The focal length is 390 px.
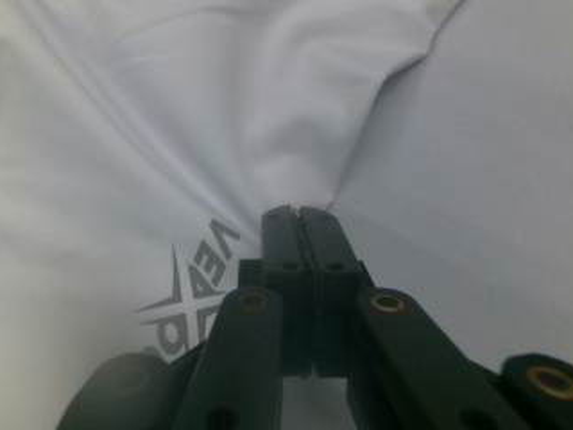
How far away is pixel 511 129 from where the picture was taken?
0.498 ft

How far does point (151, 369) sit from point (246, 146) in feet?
0.323

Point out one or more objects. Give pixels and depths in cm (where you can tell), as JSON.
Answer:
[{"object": "logo", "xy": [190, 287]}, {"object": "cloth", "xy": [289, 171], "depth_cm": 13.4}]

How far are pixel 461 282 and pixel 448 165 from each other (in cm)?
4.3

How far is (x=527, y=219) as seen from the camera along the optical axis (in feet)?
0.460

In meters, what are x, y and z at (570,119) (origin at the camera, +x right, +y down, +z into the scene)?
(0.106, -0.036, 0.153)

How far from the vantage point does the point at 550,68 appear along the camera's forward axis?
160mm

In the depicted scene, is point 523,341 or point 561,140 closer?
point 523,341

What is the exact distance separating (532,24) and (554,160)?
0.206 ft

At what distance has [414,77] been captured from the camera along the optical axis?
0.509ft

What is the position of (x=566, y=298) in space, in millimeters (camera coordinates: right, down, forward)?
(90, 27, 131)

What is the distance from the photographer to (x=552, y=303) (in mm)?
131

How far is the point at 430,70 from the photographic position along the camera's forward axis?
156mm

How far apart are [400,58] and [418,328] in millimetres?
119

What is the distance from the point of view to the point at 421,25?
159 mm

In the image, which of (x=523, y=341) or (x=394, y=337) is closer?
(x=394, y=337)

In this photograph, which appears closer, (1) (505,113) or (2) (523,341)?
(2) (523,341)

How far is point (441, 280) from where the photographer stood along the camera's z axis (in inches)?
4.99
